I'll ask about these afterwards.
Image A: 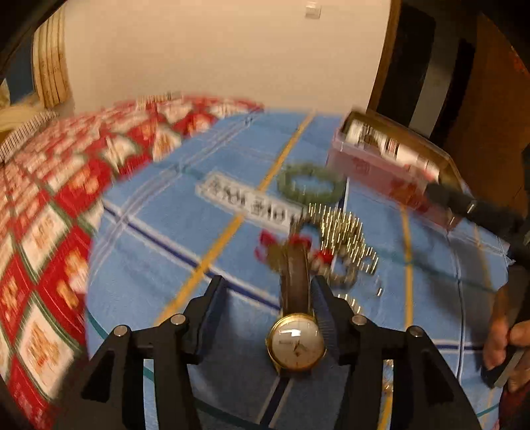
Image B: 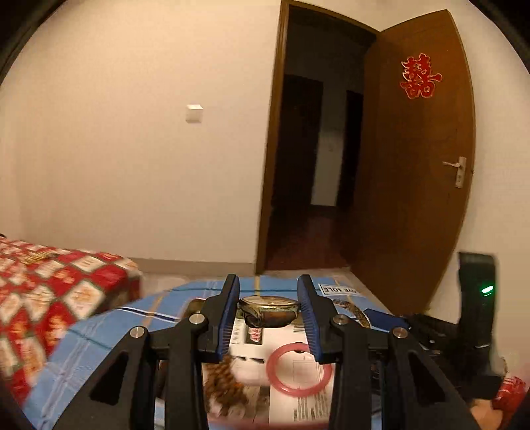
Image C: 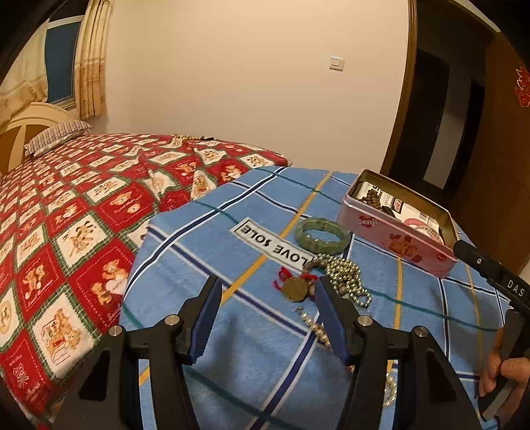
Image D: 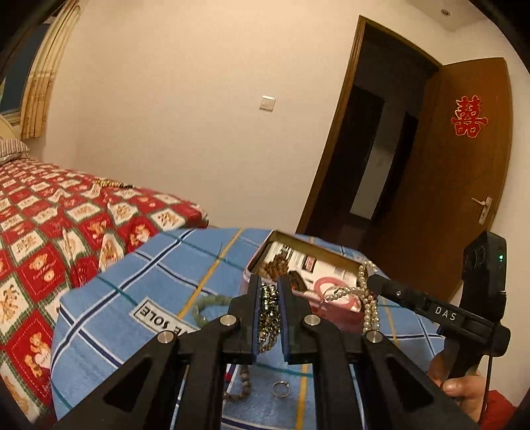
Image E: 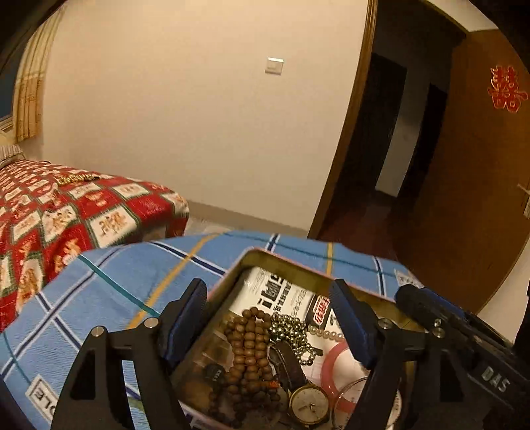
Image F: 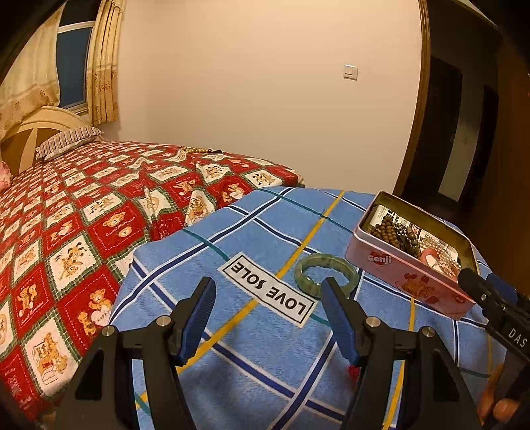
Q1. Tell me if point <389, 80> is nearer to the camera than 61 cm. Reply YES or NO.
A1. NO.

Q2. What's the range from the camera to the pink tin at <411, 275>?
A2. 18.0 cm.

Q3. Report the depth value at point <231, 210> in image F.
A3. 27.0 cm.

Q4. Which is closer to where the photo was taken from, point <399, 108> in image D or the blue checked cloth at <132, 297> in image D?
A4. The blue checked cloth at <132, 297> in image D.

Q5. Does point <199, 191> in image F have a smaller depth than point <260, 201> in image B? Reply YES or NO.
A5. YES.

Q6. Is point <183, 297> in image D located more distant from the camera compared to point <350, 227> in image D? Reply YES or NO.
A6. NO.

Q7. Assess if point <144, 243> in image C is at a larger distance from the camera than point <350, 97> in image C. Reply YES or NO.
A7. NO.

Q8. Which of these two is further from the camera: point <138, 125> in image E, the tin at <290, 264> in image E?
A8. Point <138, 125> in image E.

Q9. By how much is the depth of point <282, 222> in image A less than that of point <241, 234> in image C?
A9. 5.2 cm.

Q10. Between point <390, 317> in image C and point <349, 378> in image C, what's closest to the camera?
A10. Point <349, 378> in image C.

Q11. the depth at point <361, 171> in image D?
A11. 268.3 cm.

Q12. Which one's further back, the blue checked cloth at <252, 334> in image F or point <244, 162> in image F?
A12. Point <244, 162> in image F.

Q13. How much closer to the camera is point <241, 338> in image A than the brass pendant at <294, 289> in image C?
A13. 7.1 cm.

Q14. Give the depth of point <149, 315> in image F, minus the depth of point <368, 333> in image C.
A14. 6.9 cm.

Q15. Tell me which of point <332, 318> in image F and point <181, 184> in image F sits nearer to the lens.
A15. Point <332, 318> in image F.

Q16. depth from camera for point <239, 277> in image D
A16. 30.0 cm.

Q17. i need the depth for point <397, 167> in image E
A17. 232.8 cm.

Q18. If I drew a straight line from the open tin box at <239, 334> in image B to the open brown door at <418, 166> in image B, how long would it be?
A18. 117.2 cm.

